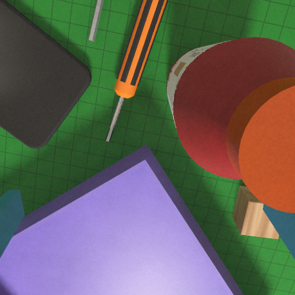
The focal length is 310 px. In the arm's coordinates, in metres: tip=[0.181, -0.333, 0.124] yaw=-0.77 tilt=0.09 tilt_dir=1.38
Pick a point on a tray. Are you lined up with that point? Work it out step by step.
Tray: pixel (113, 250)
Where the gripper would land: (149, 138)
Offset right in the image: about -0.032 m
Offset up in the image: about -0.096 m
Image right, in the arm's axes = (cos(yaw), sin(yaw)) = (cos(-0.77), sin(-0.77)) = (0.718, -0.696)
Image up, in the arm's axes = (-sin(yaw), cos(yaw)) = (0.696, 0.718)
Move = offset right * image right + offset up * image up = -0.032 * (0.718, -0.696) + (-0.096) * (0.696, 0.718) = (-0.090, -0.047) m
Goal = tip + move = (0.181, -0.333) + (-0.090, -0.047) = (0.091, -0.380) m
Length of the move = sqrt((-0.090)^2 + (-0.047)^2) = 0.102 m
Lined up (within 0.02 m)? 0.102 >= 0.02, so no
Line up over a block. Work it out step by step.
Block: pixel (252, 216)
Where the gripper would land: (149, 138)
Offset right in the image: about 0.073 m
Offset up in the image: about -0.050 m
Image right, in the arm's axes = (cos(yaw), sin(yaw)) = (cos(-0.77), sin(-0.77)) = (0.718, -0.696)
Image up, in the arm's axes = (-sin(yaw), cos(yaw)) = (0.696, 0.718)
Move = offset right * image right + offset up * image up = 0.073 * (0.718, -0.696) + (-0.050) * (0.696, 0.718) = (0.018, -0.087) m
Goal = tip + move = (0.181, -0.333) + (0.018, -0.087) = (0.199, -0.420) m
Length of the move = sqrt(0.018^2 + (-0.087)^2) = 0.089 m
Lined up before the move (within 0.02 m)? 0.089 >= 0.02, so no
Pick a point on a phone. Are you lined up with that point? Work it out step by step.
Phone: pixel (8, 67)
Where the gripper would land: (149, 138)
Offset right in the image: about -0.096 m
Offset up in the image: about 0.053 m
Image right, in the arm's axes = (cos(yaw), sin(yaw)) = (cos(-0.77), sin(-0.77)) = (0.718, -0.696)
Image up, in the arm's axes = (-sin(yaw), cos(yaw)) = (0.696, 0.718)
Move = offset right * image right + offset up * image up = -0.096 * (0.718, -0.696) + 0.053 * (0.696, 0.718) = (-0.032, 0.105) m
Goal = tip + move = (0.181, -0.333) + (-0.032, 0.105) = (0.149, -0.228) m
Length of the move = sqrt((-0.032)^2 + 0.105^2) = 0.110 m
Lined up (within 0.02 m)? 0.110 >= 0.02, so no
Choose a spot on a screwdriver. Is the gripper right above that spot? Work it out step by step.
Screwdriver: pixel (137, 53)
Where the gripper would land: (149, 138)
Offset right in the image: about -0.006 m
Offset up in the image: about 0.061 m
Image right, in the arm's axes = (cos(yaw), sin(yaw)) = (cos(-0.77), sin(-0.77)) = (0.718, -0.696)
Image up, in the arm's axes = (-sin(yaw), cos(yaw)) = (0.696, 0.718)
Move = offset right * image right + offset up * image up = -0.006 * (0.718, -0.696) + 0.061 * (0.696, 0.718) = (0.038, 0.048) m
Goal = tip + move = (0.181, -0.333) + (0.038, 0.048) = (0.219, -0.285) m
Length of the move = sqrt(0.038^2 + 0.048^2) = 0.061 m
Lined up (within 0.02 m)? 0.061 >= 0.02, so no
